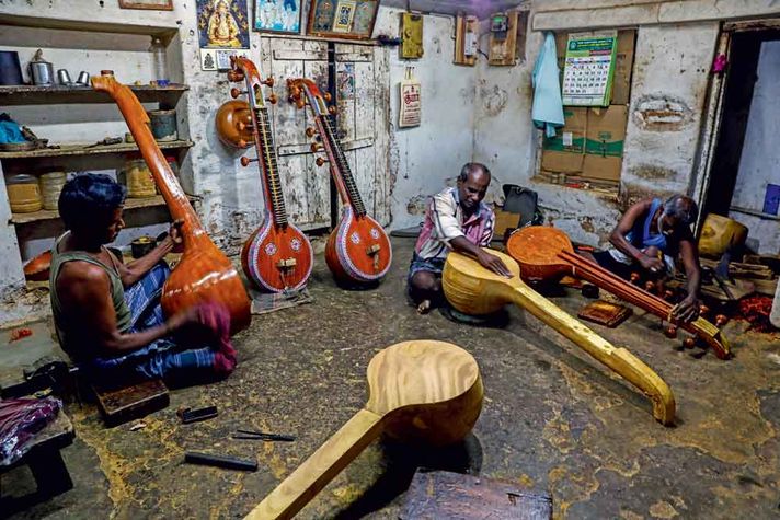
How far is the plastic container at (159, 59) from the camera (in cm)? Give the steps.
Edge pixels: (156, 37), (163, 82)
Real size ≈ 37.6 cm
Apparent size = sqrt((163 - 156)^2 + (82 - 37)^2) = 46 px
Focal length ≈ 540 px
Depth = focal length * real size / apparent size = 540 * 37.6 / 46 = 441.4 cm
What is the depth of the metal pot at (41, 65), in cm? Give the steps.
Edge pixels: (38, 48), (44, 86)
Real size ≈ 26.7 cm
Apparent size = sqrt((44 - 38)^2 + (86 - 48)^2) = 38 px
Depth = focal length * real size / apparent size = 540 * 26.7 / 38 = 379.4 cm
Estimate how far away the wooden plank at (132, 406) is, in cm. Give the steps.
Edge pixels: (97, 408), (169, 396)
Real size ≈ 36.9 cm
Apparent size = sqrt((169 - 97)^2 + (408 - 396)^2) = 73 px
Depth = focal length * real size / apparent size = 540 * 36.9 / 73 = 273.0 cm
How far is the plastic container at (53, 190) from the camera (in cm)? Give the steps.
Edge pixels: (53, 171), (53, 210)
Real size ≈ 28.8 cm
Apparent size = 210 - 171 = 39 px
Depth = focal length * real size / apparent size = 540 * 28.8 / 39 = 398.8 cm
